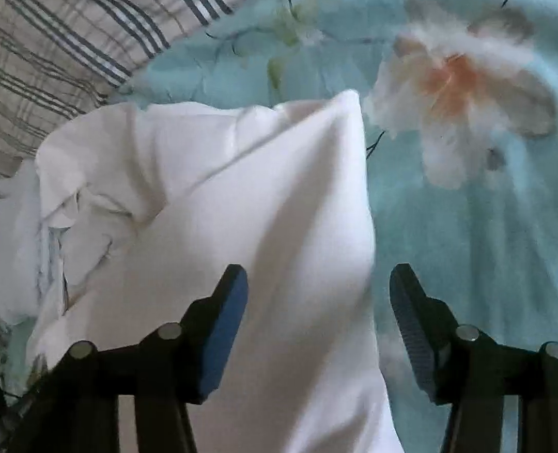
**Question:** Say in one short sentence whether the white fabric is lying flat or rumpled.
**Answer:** The white fabric is rumpled, with raised folds.

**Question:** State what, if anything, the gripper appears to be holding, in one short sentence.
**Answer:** The gripper does not appear to be holding anything, as its fingers are apart by a white cloth.

**Question:** Pixel (90,358) and pixel (505,127): which of them is farther from the lens? Answer in a sentence.
**Answer:** Checking pixel (90,358) against pixel (505,127), the farther from the camera turns out to be pixel (505,127).

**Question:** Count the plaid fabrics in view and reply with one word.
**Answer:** One

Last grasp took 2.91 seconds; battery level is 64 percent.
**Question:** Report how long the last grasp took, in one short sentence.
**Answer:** The last grasp took 2.91 seconds.

**Question:** Next: the teal sheet located at (554,263) or pixel (463,13), which is closer to the camera? Answer in a sentence.
**Answer:** In the depth comparison of the teal sheet located at (554,263) and pixel (463,13), the closer one is the teal sheet located at (554,263).

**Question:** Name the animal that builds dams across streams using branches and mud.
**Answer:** The beaver

